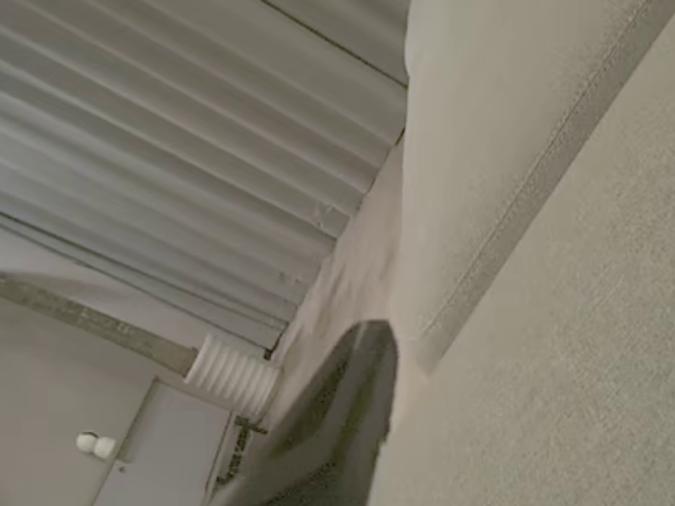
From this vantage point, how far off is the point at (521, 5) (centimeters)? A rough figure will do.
Around 86 cm.
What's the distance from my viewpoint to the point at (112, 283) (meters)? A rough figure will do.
Around 4.43 m.
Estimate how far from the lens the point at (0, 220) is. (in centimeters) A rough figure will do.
Around 445 cm.
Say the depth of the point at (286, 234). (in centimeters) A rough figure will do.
Around 439 cm.
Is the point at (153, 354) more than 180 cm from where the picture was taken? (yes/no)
Yes.
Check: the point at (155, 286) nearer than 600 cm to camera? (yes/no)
Yes.
